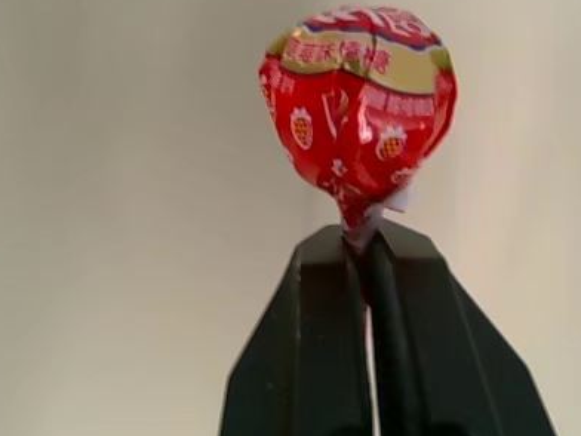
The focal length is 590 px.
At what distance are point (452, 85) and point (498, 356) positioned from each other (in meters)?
0.041

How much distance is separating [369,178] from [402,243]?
1.1cm

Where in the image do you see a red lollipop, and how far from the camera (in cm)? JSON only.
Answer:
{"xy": [359, 97], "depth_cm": 8.0}

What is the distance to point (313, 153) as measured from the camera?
0.085 m

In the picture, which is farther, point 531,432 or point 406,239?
point 406,239

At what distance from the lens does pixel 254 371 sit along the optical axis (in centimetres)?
6.8

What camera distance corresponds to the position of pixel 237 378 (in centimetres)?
6.8

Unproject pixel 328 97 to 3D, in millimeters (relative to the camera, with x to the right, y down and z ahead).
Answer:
(5, -17, 82)

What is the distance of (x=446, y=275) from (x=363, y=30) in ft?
0.122

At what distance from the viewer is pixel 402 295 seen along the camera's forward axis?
0.239 feet

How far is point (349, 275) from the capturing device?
78 mm

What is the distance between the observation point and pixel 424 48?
3.37 inches

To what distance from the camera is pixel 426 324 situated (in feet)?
0.225

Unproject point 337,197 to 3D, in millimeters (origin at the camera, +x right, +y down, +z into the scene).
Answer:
(7, -3, 88)

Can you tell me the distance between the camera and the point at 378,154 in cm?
8.1

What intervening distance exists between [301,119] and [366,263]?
0.076 ft
